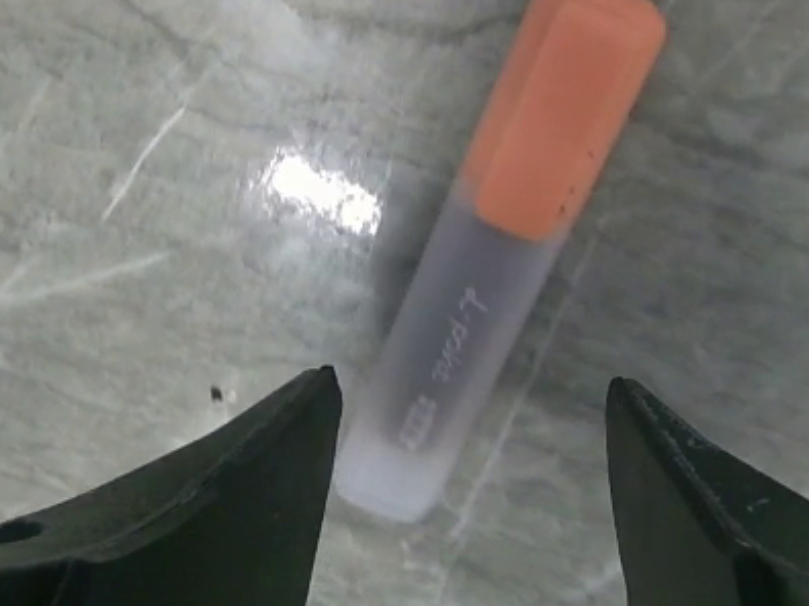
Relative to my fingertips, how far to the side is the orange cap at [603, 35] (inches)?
right: 0.8

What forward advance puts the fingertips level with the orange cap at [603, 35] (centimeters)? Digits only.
3.1

